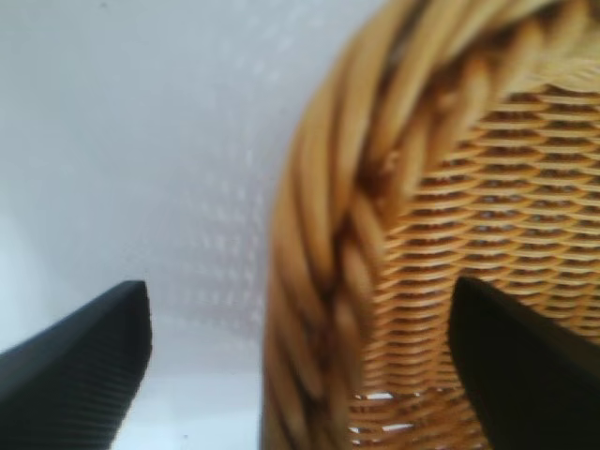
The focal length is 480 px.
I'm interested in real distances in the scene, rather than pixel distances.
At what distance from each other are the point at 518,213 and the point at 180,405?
143 mm

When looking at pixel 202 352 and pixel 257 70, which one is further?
pixel 202 352

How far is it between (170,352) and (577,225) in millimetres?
152

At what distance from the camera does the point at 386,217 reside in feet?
0.49

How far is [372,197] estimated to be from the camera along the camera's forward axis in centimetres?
14.5

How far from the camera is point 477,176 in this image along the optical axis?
6.05 inches

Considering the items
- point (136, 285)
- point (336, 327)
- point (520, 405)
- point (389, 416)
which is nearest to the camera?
point (520, 405)

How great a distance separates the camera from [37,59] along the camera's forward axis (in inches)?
5.04

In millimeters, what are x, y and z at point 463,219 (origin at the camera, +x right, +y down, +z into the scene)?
(52, 2, 159)

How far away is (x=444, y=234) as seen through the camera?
159mm

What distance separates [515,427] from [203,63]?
118 millimetres

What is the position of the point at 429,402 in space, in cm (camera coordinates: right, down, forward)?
(4.9, 7.5, 19.1)

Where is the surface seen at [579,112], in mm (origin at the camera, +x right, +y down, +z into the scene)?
(86, -31, 153)

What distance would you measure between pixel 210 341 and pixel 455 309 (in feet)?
0.31

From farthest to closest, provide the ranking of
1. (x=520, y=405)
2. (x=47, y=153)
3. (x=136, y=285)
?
(x=47, y=153), (x=136, y=285), (x=520, y=405)

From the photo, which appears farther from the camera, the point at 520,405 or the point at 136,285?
the point at 136,285

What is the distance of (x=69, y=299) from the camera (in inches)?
6.26

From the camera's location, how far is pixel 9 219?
14.4 centimetres

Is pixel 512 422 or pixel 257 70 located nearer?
pixel 512 422

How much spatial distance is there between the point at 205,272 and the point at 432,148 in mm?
85

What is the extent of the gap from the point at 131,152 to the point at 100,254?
0.04m

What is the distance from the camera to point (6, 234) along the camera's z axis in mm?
145

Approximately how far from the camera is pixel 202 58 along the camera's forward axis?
13.8 centimetres
